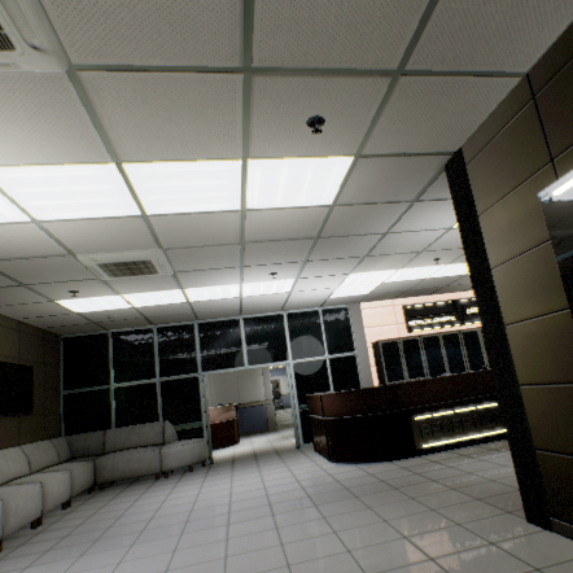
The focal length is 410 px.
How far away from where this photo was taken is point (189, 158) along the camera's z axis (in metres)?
3.49

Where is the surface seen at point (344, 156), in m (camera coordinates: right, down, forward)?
(0.53, -1.17, 3.72)

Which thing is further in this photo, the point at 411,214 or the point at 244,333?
the point at 244,333

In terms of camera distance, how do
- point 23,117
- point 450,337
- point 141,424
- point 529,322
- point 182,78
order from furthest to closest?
point 450,337
point 141,424
point 529,322
point 23,117
point 182,78

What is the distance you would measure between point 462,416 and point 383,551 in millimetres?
4179

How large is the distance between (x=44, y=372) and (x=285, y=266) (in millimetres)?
5659

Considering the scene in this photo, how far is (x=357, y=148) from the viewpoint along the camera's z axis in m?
3.59

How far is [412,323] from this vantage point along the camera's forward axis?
10.6 metres

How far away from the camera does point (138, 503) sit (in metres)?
6.52

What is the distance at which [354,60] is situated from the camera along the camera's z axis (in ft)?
8.58

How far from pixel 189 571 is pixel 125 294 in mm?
4701

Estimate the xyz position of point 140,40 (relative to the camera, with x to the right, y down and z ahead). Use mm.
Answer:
(-776, -1328, 2351)

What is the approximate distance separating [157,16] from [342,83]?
3.92 ft

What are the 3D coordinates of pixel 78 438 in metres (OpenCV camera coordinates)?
(-4.35, 3.23, 9.09)

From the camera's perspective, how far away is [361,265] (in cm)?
721

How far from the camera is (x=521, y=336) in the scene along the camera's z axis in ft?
10.4

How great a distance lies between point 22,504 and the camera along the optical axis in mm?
5606

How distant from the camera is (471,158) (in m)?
3.65

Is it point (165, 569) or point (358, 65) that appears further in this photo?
point (165, 569)

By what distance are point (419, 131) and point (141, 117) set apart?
216 centimetres

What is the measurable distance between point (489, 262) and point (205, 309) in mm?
6575

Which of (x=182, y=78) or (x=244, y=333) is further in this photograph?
(x=244, y=333)

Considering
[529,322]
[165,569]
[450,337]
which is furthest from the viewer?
[450,337]
